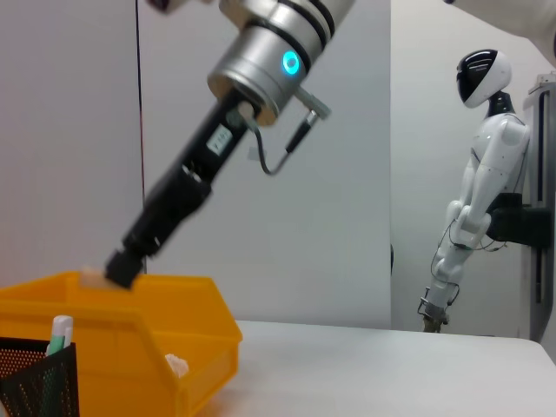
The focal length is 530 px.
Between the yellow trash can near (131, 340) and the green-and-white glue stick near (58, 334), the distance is 0.075 m.
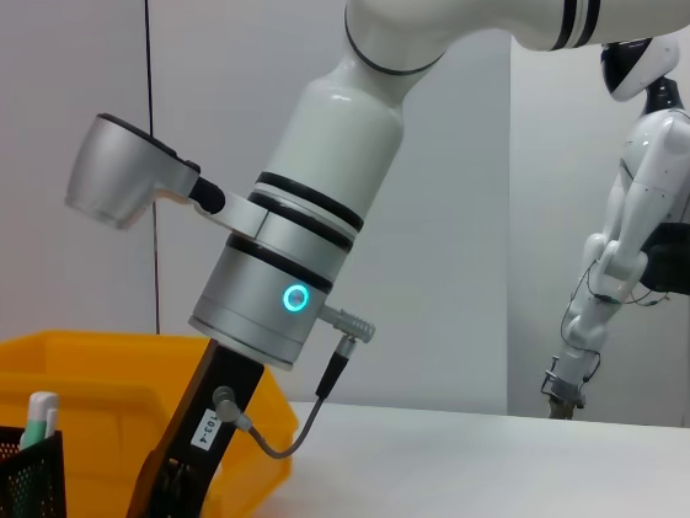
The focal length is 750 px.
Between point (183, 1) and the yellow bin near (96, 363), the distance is 0.459 m.
